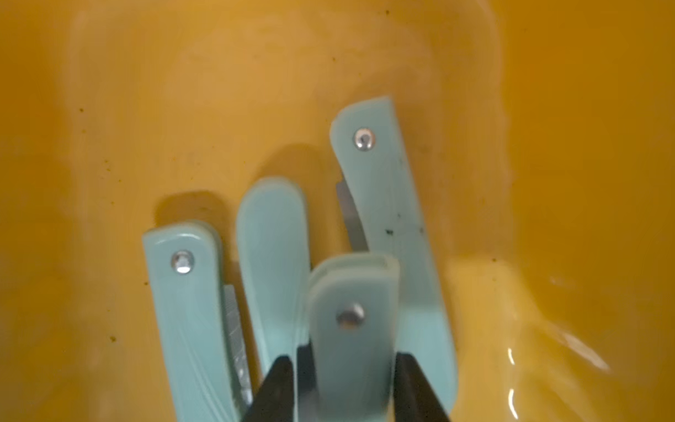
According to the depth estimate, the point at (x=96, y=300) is 12.2 cm from the camera.
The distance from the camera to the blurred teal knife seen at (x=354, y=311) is 8.4 cm.
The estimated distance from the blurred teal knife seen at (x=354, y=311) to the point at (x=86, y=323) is 8.9 cm.
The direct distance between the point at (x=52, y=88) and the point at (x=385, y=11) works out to 10.1 cm.
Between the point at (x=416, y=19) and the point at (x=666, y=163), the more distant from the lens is the point at (x=416, y=19).
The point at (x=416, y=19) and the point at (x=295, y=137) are 5.3 cm apart.
